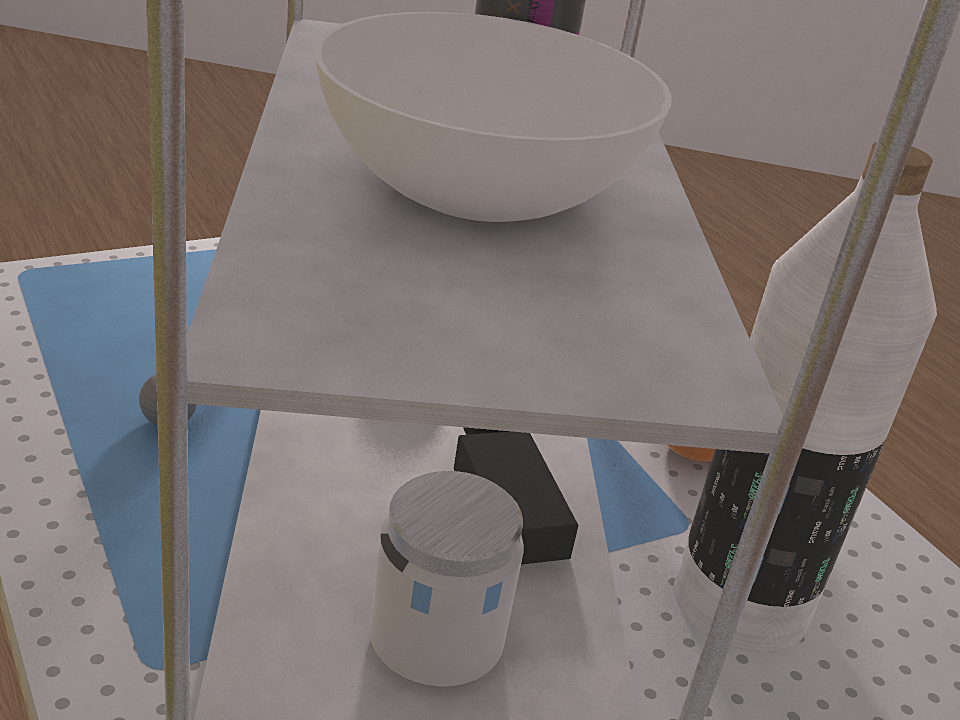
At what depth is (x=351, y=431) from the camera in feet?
2.654

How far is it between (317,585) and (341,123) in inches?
11.28

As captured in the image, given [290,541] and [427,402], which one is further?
[290,541]

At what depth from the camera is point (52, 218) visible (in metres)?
2.748

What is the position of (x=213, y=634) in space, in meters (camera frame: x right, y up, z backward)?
(-0.150, -0.154, -0.636)

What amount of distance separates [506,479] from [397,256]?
0.253 m

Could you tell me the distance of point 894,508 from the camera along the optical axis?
7.301ft

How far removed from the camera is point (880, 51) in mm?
3456

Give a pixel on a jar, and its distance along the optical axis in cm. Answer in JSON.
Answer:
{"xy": [446, 578], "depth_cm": 58.1}

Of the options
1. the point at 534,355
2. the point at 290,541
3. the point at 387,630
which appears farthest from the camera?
the point at 290,541

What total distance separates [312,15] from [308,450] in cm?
312.5

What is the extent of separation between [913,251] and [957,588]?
1.013ft

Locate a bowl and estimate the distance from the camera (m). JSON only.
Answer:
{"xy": [491, 97], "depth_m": 0.645}

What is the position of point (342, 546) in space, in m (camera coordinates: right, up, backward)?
(-0.086, -0.117, -0.709)

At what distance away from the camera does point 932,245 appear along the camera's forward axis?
3315 mm

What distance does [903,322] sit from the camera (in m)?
0.571

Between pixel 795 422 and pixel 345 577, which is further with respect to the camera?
pixel 345 577

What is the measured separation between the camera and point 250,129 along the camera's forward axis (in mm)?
3359

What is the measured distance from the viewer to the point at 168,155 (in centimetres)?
36.7
